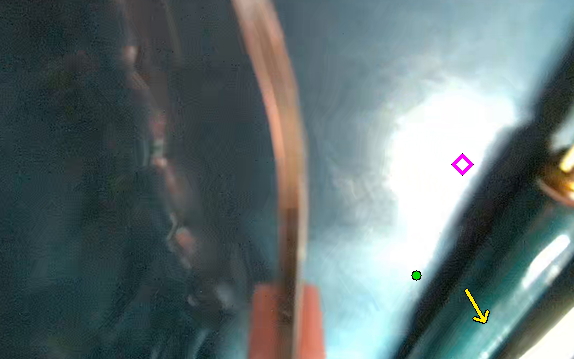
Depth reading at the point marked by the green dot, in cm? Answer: 8.1 centimetres
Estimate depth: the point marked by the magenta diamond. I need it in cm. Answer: 6.4 centimetres
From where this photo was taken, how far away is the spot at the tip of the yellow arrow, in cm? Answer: 7.2 centimetres
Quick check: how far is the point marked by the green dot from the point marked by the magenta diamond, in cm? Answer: 2.8 centimetres
